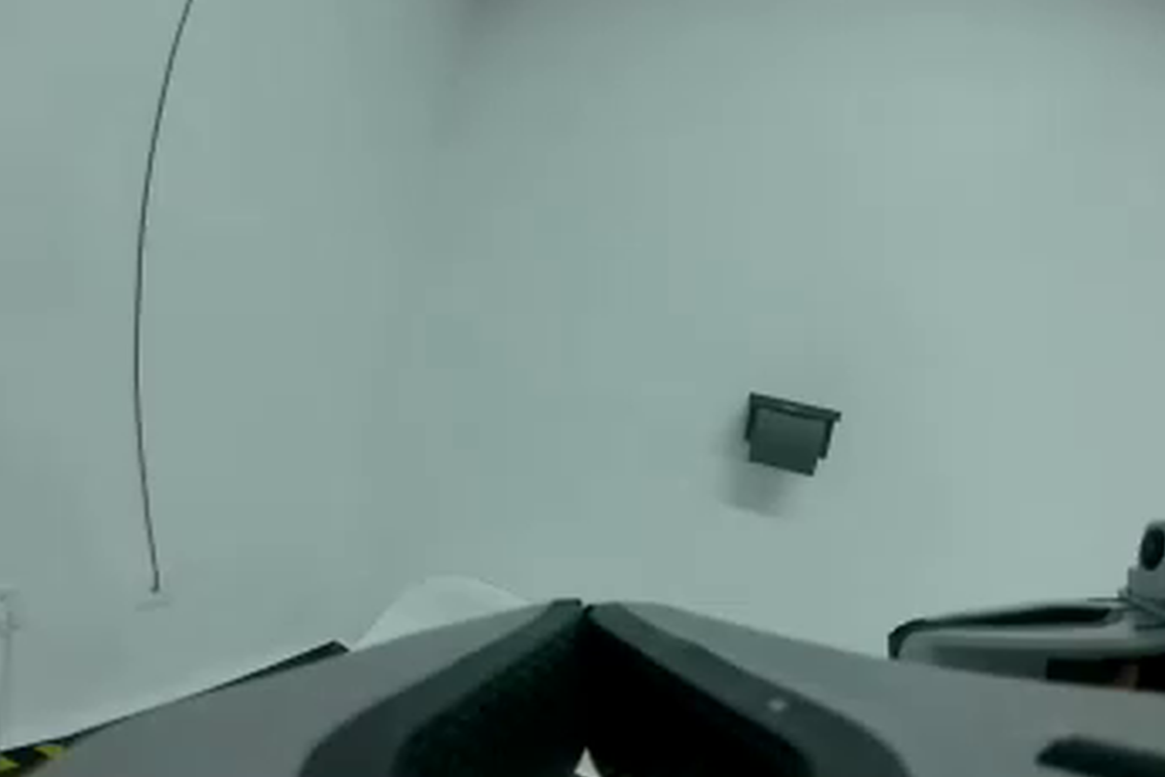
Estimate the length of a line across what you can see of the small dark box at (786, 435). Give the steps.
True size ~ 16.5 cm
Edges: (745, 426), (828, 444)
Apparent size = sqrt((828 - 745)**2 + (444 - 426)**2) = 85 px
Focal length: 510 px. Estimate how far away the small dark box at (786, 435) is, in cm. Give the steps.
Depth = focal length * true size / apparent size = 510 * 16.5 / 85 = 99.0 cm
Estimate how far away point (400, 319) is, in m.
1.49
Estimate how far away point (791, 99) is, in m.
1.12
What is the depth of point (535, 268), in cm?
133.0
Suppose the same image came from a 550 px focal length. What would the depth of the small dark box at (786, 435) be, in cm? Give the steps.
Depth = focal length * true size / apparent size = 550 * 16.5 / 85 = 106.8 cm
